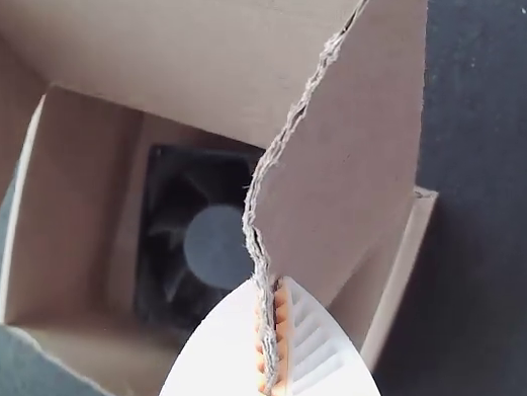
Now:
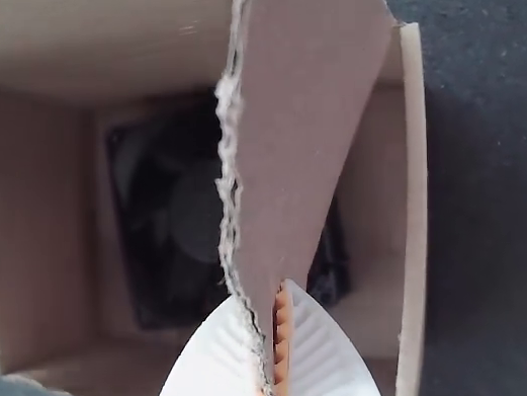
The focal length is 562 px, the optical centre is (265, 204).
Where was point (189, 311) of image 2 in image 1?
hidden
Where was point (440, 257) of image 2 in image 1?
[447, 341]
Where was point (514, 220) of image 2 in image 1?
[514, 308]
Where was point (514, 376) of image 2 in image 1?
out of view
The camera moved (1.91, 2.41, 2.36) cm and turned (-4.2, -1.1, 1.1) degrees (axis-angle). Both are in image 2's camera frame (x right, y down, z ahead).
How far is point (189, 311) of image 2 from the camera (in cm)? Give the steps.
Match in image 1: hidden, so can't triangulate
Depth by eye: about 28.5 cm
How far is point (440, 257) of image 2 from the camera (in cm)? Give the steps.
Match in image 1: (447, 341)
Lens distortion: too large to triangulate
Depth by eye: about 24.3 cm
